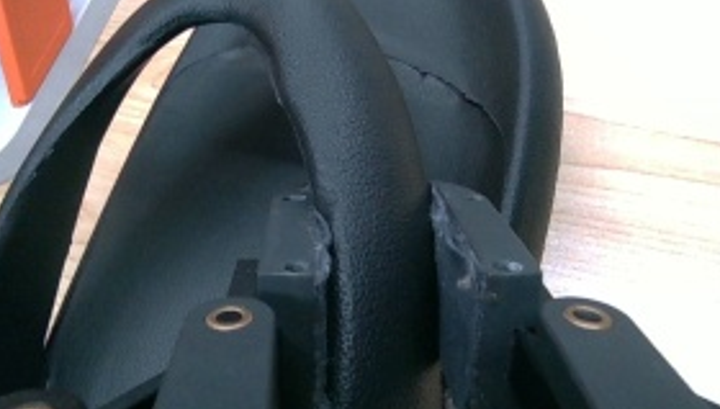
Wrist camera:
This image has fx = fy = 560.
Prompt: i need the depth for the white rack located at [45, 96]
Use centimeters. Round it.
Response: 20

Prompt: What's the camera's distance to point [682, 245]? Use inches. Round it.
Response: 6

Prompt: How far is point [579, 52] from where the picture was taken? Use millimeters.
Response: 179

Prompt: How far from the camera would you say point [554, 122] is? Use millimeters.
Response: 136

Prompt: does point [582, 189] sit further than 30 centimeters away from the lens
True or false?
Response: False.

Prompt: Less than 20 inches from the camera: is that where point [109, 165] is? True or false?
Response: True.

